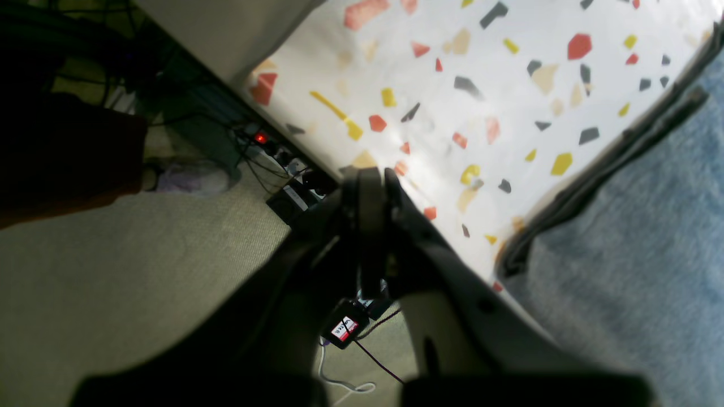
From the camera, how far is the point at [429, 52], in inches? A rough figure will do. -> The depth is 6 in.
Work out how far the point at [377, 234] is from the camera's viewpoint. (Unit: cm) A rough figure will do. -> Roughly 10 cm from the viewpoint.
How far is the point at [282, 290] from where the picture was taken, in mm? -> The depth is 68 mm.
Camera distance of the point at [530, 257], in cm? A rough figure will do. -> It's 18 cm away.
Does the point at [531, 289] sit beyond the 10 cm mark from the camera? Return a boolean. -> True
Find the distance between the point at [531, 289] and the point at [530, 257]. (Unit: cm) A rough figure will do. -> That's roughly 2 cm.
